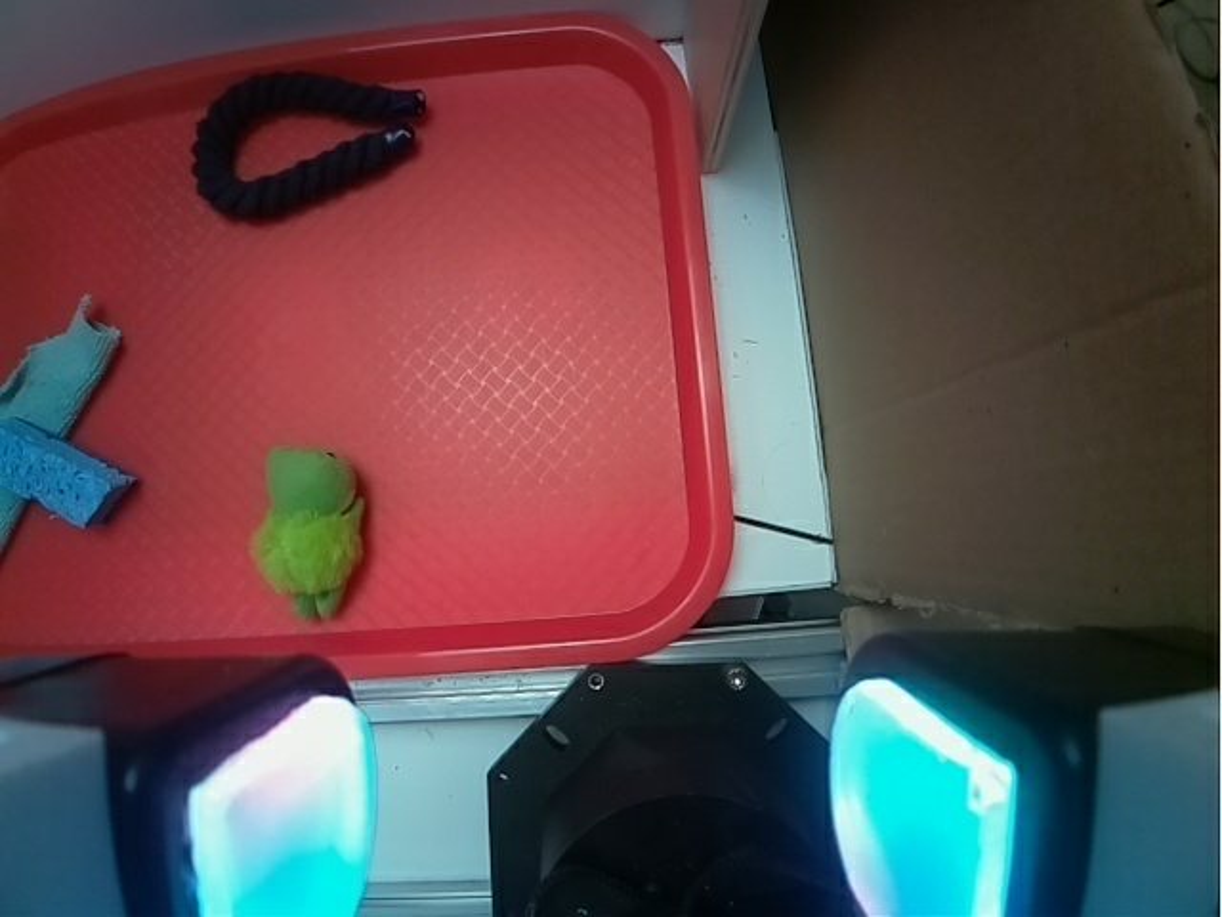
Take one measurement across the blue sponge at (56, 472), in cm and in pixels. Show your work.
True size ~ 3.2 cm
Edge pixels: (40, 505), (71, 444)
Size in pixels = sqrt((71 - 40)**2 + (505 - 444)**2) = 68 px
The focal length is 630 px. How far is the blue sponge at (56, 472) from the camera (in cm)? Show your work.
Distance = focal length * true size / size in pixels = 630 * 3.2 / 68 = 29.6 cm
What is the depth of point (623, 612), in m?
0.281
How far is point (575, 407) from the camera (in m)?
0.291
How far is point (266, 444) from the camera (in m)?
0.293
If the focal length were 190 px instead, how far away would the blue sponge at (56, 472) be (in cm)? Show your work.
Distance = focal length * true size / size in pixels = 190 * 3.2 / 68 = 8.9 cm
